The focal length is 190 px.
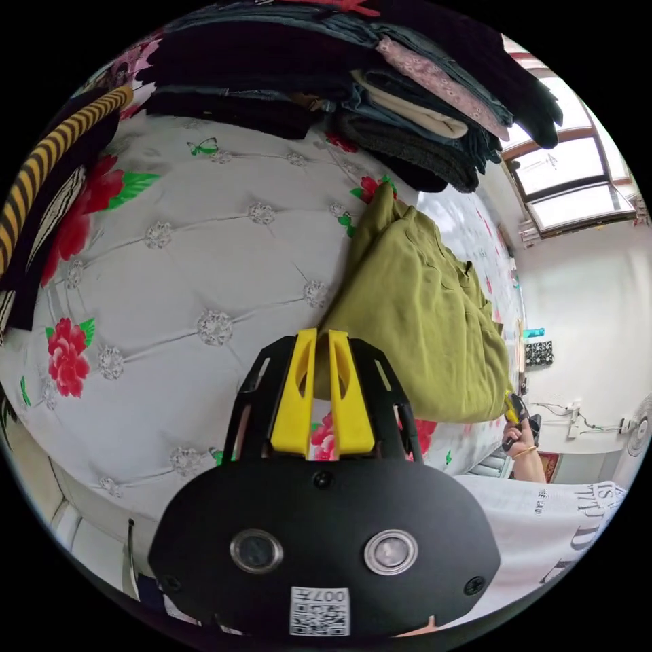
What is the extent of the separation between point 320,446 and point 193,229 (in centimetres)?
26.7

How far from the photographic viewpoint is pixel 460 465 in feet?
1.190

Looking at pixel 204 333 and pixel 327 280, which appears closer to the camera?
pixel 204 333

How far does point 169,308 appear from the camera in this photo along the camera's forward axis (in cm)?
13.6

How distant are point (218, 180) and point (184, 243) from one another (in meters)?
0.093

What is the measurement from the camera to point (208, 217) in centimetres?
15.6

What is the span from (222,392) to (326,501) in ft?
0.482

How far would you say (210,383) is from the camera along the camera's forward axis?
148 mm

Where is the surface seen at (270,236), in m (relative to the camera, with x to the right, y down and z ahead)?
(-0.063, -0.104, 0.189)

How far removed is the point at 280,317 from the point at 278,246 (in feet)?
0.260

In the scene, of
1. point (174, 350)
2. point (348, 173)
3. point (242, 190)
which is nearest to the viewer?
point (174, 350)

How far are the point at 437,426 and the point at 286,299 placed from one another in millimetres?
348

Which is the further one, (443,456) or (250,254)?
(443,456)

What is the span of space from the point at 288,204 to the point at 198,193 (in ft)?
0.361

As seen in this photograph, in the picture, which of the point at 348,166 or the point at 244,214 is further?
the point at 348,166

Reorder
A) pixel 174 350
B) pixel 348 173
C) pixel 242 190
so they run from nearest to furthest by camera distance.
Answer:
pixel 174 350 < pixel 242 190 < pixel 348 173

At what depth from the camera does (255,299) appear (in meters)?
0.176

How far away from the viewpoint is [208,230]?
0.511 ft

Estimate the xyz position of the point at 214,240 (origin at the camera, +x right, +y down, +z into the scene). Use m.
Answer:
(-0.113, -0.090, 0.159)

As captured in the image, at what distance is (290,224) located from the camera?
202mm

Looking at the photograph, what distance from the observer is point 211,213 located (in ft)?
0.517

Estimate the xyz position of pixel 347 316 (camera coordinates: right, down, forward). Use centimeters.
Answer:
(2.1, -1.6, 20.7)

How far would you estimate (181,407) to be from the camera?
0.131m
